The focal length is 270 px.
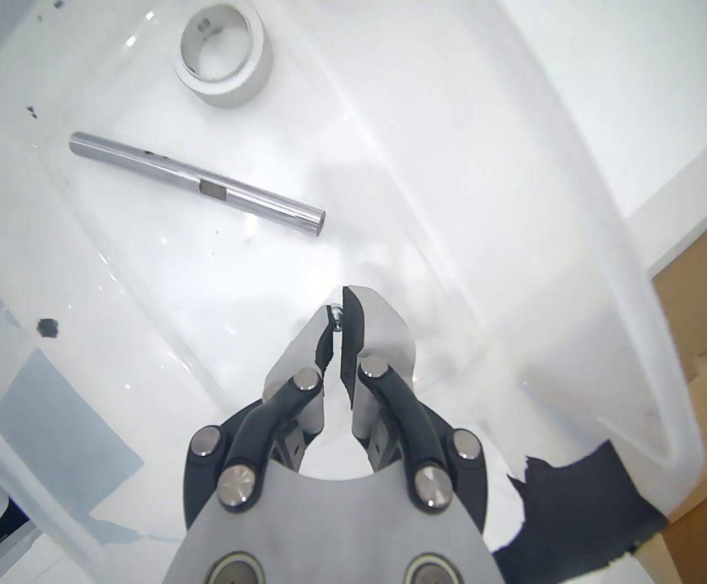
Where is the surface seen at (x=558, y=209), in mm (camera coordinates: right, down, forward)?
(122, -45, 148)

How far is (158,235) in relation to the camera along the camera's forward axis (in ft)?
0.525

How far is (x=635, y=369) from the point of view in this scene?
0.518 ft

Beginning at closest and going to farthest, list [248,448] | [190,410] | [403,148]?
[248,448], [403,148], [190,410]

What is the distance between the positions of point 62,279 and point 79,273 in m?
0.015

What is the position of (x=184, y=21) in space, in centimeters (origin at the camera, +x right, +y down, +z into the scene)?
(-9.3, -15.3, 13.9)

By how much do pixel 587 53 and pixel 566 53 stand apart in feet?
0.042

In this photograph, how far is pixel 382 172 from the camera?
0.490 feet

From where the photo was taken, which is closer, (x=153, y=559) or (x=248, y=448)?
(x=248, y=448)

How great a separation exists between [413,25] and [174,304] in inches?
8.42

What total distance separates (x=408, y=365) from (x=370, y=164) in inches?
4.38

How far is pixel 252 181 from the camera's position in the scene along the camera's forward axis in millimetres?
154

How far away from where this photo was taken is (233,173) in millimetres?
153

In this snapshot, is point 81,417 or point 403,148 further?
point 81,417

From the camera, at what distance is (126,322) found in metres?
0.169

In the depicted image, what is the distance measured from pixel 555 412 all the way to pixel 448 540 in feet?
0.553

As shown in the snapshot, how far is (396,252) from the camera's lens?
0.156 metres

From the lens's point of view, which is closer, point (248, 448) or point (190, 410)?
point (248, 448)

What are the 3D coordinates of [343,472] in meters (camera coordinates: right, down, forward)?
(-0.002, 0.125, 0.179)

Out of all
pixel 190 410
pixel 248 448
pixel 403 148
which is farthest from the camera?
pixel 190 410

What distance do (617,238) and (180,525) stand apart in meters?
0.361

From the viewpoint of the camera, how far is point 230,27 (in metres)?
0.139

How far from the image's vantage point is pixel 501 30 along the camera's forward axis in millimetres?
134
